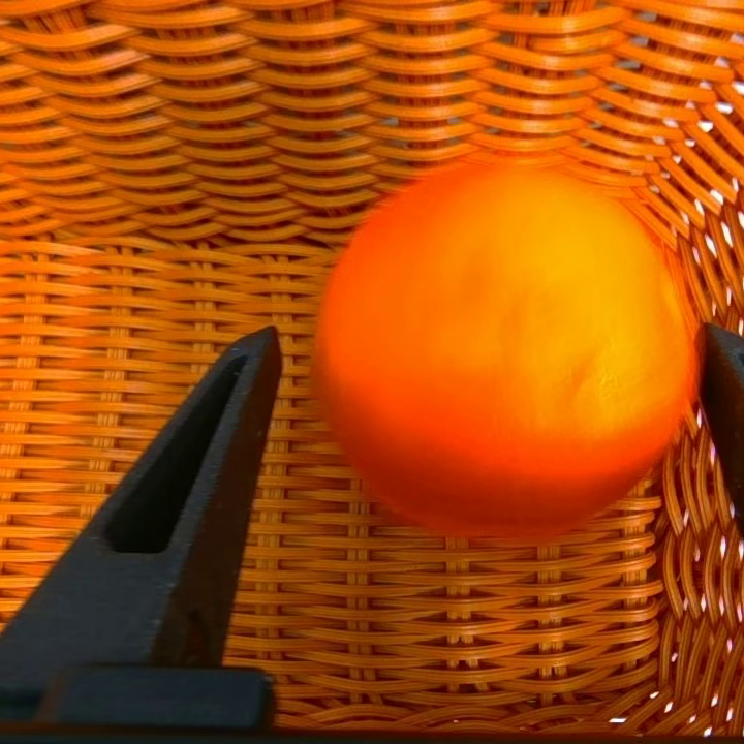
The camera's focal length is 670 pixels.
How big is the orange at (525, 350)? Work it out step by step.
Physical span ≈ 7.1 cm
Edge pixels: (315, 350), (695, 350)
Span in the image = 695 − 315 = 380 px
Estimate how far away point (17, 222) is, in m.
0.192
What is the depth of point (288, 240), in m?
0.199
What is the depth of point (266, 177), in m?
0.178
